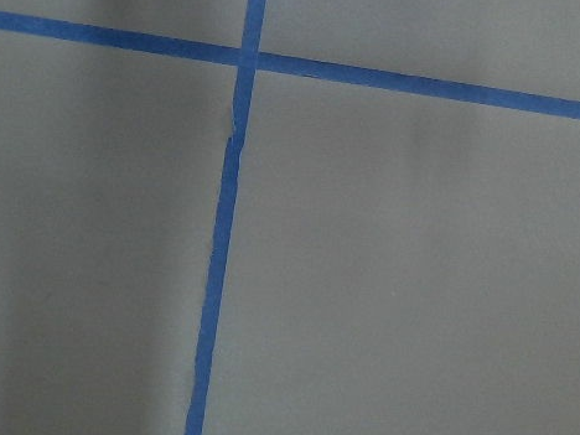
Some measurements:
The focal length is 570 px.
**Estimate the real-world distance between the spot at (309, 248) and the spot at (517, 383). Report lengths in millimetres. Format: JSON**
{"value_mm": 149}

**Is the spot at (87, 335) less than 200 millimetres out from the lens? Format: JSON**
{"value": false}

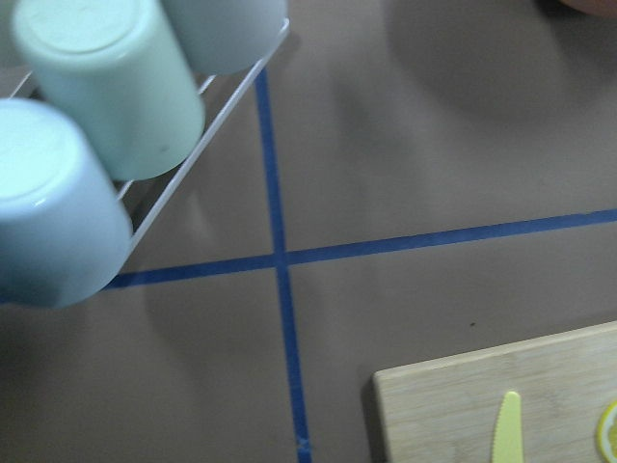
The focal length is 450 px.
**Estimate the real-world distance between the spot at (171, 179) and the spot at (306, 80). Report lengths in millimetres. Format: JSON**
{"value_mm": 126}

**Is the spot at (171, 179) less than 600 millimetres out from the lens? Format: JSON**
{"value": true}

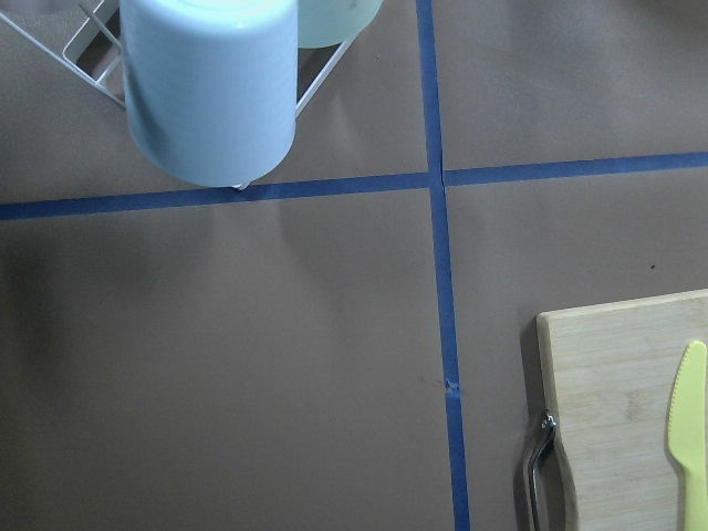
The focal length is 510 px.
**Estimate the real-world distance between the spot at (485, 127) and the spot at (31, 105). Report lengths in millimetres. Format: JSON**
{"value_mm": 283}

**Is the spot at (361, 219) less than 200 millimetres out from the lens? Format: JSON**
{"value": false}

